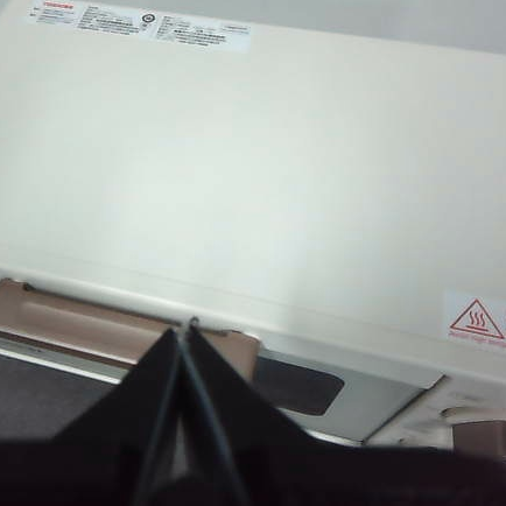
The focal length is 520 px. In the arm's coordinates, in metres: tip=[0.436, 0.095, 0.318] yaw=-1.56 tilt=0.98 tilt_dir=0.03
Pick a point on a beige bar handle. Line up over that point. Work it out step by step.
Beige bar handle: at (107, 334)
Where the gripper would land: (188, 436)
Offset right in the picture: about -0.037 m
Offset up in the picture: about 0.048 m
Picture right, in the arm's axes = (cos(yaw), sin(yaw)) = (cos(-1.56), sin(-1.56)) = (0.011, -1.000)
Picture up, in the arm's axes = (-sin(yaw), cos(yaw)) = (1.000, 0.011)
Move = offset right * picture right + offset up * picture up = -0.037 * (0.011, -1.000) + 0.048 * (1.000, 0.011) = (0.048, 0.038) m
New position = tip + move = (0.436, 0.095) + (0.048, 0.038) = (0.484, 0.133) m
Distance to move = sqrt(0.048^2 + 0.038^2) = 0.061 m
Already lined up (within 0.02 m)? 0.061 >= 0.02, so no
